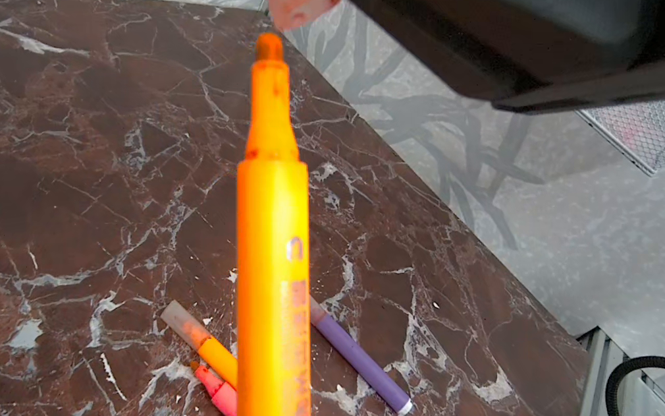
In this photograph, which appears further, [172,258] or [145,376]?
[172,258]

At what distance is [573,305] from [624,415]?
0.166 m

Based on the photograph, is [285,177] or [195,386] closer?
[285,177]

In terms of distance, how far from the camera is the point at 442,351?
0.458m

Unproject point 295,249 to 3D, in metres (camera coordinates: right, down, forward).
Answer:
(-0.008, 0.008, 0.085)

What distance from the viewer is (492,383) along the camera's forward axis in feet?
1.536

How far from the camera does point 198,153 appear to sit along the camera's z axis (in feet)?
1.456

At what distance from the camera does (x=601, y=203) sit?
0.659 meters

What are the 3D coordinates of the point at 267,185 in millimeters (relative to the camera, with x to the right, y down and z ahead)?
(-13, -4, 85)

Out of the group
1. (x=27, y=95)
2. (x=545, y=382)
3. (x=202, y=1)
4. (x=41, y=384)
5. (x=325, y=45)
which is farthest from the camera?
(x=325, y=45)

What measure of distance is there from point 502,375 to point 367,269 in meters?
0.175

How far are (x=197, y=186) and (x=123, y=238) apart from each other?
0.321 feet

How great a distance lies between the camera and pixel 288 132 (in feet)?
0.297

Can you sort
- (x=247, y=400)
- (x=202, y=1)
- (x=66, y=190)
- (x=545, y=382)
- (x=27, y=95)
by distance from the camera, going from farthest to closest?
(x=202, y=1)
(x=545, y=382)
(x=27, y=95)
(x=66, y=190)
(x=247, y=400)

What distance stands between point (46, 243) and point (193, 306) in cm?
11.2

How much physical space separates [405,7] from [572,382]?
1.888 feet

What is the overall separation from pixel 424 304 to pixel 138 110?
355 millimetres

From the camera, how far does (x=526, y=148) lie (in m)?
0.690

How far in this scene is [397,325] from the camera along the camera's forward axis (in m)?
0.445

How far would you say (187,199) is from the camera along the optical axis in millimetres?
393

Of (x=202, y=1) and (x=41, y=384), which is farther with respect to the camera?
(x=202, y=1)

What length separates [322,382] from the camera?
350 mm

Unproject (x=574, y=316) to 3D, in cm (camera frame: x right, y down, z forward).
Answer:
(35.2, 15.1, 70.5)
